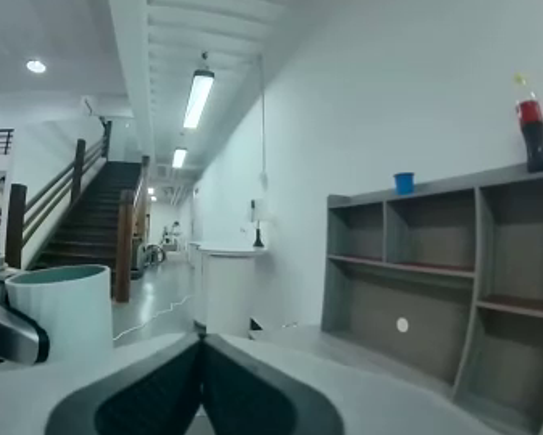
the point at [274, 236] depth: 1899 mm
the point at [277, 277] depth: 1801 mm
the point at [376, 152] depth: 1037 mm
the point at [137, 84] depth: 2123 mm
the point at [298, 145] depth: 1625 mm
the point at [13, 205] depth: 1784 mm
